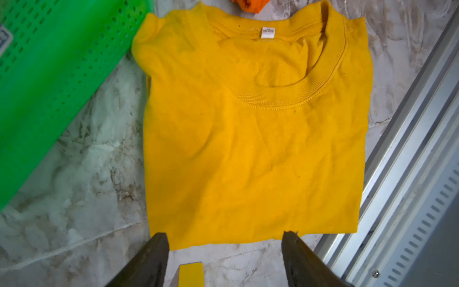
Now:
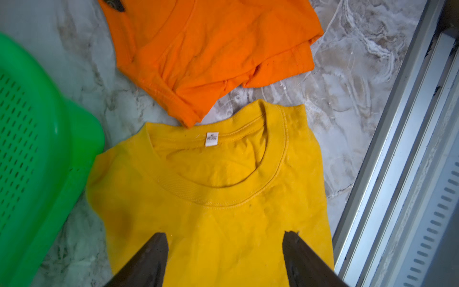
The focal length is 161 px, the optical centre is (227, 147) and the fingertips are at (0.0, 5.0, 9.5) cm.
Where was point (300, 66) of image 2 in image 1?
out of view
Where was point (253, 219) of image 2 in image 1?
[295, 125]
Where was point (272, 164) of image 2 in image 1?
[326, 69]
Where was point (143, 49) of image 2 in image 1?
out of view
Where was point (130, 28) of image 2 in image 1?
out of view
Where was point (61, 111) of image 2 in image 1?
out of view
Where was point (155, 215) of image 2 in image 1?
[199, 97]
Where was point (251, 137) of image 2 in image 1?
[309, 37]
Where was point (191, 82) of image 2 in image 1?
out of view
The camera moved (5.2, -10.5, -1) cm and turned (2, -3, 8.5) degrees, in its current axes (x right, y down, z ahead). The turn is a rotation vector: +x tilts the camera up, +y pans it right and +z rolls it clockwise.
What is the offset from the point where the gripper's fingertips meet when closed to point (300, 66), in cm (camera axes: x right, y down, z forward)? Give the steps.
Match in image 1: out of view, so can't triangulate
Depth by eye ≈ 18.0 cm
Right of the camera ≈ 8.2 cm
Down from the camera ≈ -8.5 cm
Offset = (right, down, depth) - fingertips = (8.2, -8.5, 18.0) - (0.0, 5.0, 9.5) = (8.2, -13.5, 8.5) cm
Is that point where the fingertips would close? no
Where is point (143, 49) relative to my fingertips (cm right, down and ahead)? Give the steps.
Match in image 1: out of view, so can't triangulate
Depth by eye ≈ 17.0 cm
Right of the camera ≈ -8.8 cm
Down from the camera ≈ -9.7 cm
Offset = (right, down, depth) - fingertips = (-8.8, -9.7, 17.0) - (0.0, 5.0, 9.5) = (-8.8, -14.7, 7.5) cm
Is that point where the fingertips would close? no
